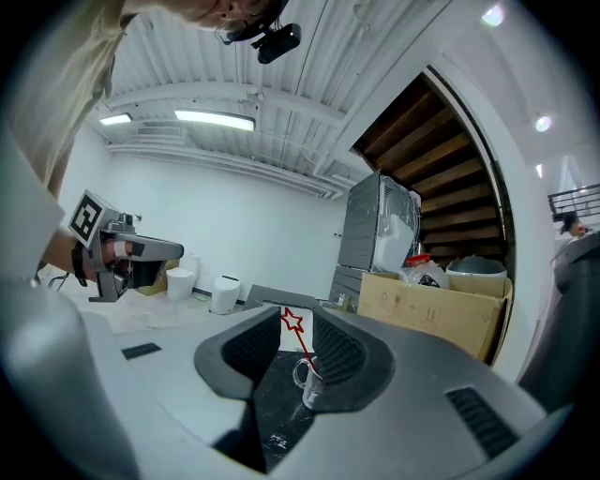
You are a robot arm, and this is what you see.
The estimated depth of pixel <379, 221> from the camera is 97.8 cm.
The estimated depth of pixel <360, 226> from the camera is 116.3 cm.
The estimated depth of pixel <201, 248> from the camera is 238.4 cm.
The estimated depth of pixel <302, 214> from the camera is 294.5 cm.
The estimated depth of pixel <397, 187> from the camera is 104.5 cm.
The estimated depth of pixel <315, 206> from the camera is 303.6 cm.
